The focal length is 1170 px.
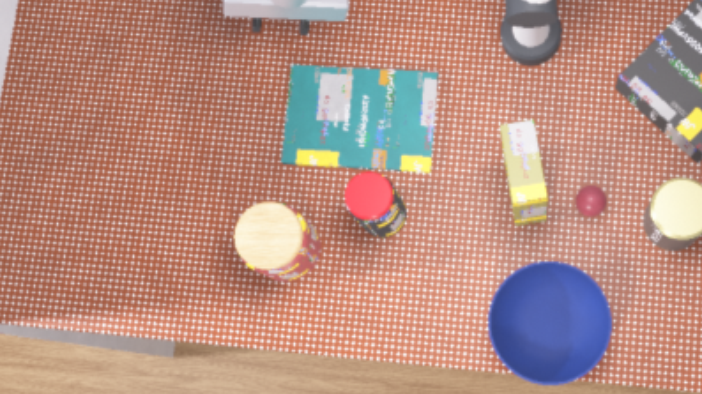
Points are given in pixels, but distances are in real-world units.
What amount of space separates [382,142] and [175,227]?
0.954 ft

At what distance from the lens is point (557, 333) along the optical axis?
1.448 m

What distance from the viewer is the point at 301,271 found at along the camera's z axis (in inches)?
57.96

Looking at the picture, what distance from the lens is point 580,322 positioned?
144.5 centimetres

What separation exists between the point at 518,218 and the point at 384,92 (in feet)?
0.829

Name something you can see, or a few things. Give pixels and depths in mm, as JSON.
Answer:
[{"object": "can", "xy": [678, 214], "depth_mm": 1347}, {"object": "book", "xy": [359, 119], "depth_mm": 1530}, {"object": "ball", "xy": [591, 200], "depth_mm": 1435}]

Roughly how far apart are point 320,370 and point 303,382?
0.043m

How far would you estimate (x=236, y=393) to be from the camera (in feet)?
7.990

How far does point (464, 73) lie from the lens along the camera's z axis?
60.22 inches

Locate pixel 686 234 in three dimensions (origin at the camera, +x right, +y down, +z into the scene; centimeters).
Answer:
(39.0, 4.4, 134.1)

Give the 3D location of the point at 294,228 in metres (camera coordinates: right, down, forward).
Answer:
(-0.067, 0.038, 1.404)

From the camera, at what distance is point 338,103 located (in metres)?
1.538

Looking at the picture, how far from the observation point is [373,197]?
1.371 meters

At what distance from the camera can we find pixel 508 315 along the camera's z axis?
4.763 feet
